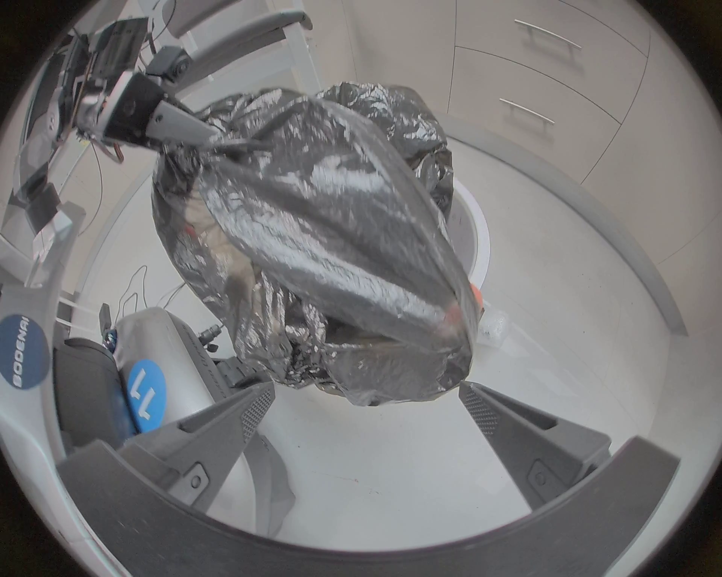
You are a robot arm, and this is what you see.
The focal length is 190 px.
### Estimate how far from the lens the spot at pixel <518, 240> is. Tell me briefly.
Close to 16.5 inches.

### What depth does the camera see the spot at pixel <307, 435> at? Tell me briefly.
Somewhere near 13.4 inches.

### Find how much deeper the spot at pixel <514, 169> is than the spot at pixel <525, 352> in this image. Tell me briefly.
Around 5.9 inches, I think.

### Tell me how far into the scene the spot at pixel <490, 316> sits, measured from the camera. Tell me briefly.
Roughly 12.9 inches.

